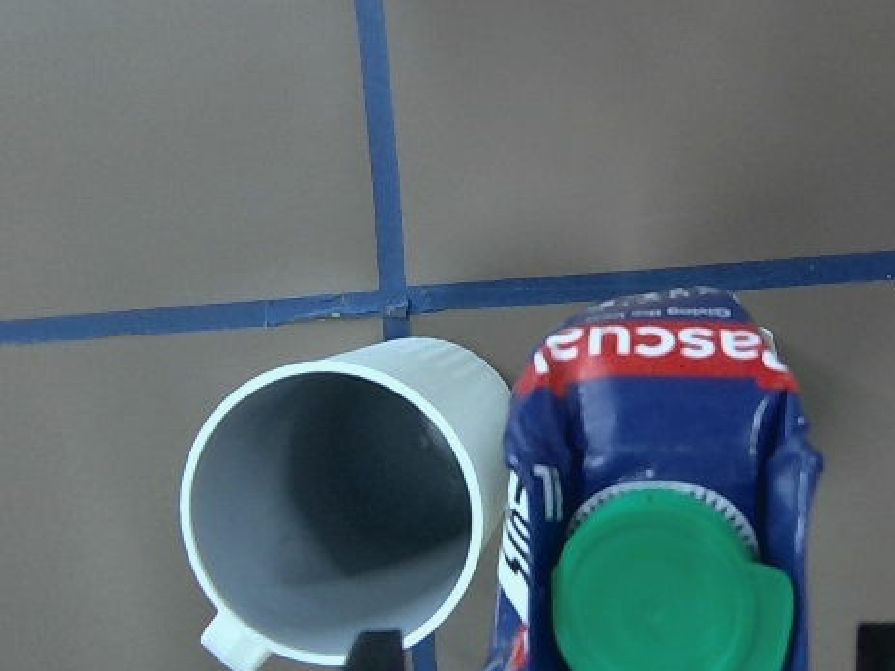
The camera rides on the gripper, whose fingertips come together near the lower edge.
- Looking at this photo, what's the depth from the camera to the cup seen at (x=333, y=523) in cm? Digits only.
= 31
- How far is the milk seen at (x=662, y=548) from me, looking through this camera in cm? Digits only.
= 14
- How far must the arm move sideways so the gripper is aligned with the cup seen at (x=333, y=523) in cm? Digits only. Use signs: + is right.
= -9
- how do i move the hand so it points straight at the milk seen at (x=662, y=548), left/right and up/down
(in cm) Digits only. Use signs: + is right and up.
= [+0, +3]
